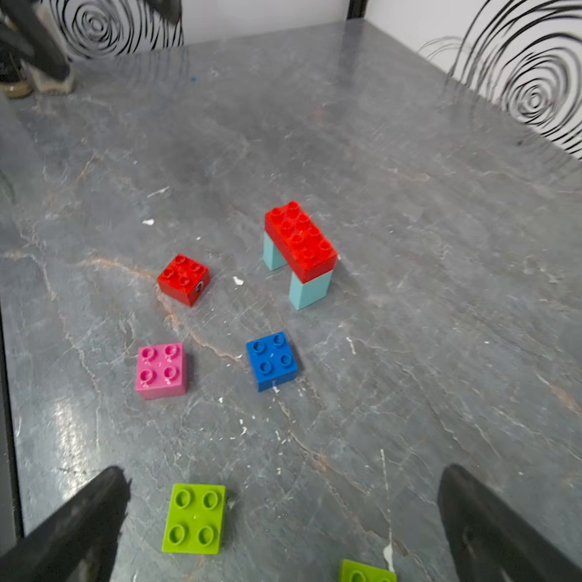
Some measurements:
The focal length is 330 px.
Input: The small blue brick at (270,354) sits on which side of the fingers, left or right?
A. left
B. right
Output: A. left
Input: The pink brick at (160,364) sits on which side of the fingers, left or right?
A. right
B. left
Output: B. left
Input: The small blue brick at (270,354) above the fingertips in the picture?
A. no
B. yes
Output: B. yes
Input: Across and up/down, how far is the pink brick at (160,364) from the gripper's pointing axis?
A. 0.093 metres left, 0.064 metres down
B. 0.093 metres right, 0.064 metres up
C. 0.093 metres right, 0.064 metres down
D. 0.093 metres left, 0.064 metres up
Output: A. 0.093 metres left, 0.064 metres down
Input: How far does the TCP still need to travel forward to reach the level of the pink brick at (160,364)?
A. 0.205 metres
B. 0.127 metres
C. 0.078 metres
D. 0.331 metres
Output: B. 0.127 metres
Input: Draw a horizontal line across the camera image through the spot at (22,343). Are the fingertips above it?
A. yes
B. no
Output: B. no
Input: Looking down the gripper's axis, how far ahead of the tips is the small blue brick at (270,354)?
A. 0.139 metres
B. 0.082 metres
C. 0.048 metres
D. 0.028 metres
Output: A. 0.139 metres
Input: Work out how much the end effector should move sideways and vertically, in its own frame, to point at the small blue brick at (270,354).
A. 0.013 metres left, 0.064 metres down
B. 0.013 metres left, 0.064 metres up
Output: A. 0.013 metres left, 0.064 metres down
